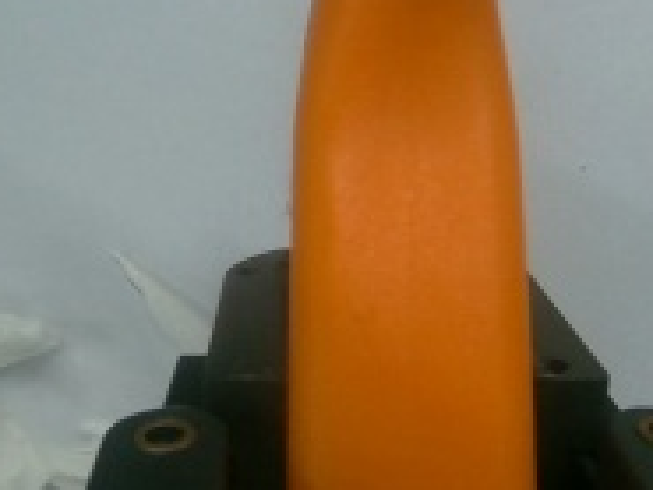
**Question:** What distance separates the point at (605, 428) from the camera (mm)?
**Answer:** 76mm

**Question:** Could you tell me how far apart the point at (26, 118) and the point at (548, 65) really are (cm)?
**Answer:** 16.3cm

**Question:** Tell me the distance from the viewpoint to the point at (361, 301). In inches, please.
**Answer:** 2.9in

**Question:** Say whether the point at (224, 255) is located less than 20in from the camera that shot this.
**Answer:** Yes

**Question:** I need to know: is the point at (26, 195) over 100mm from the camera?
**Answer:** Yes

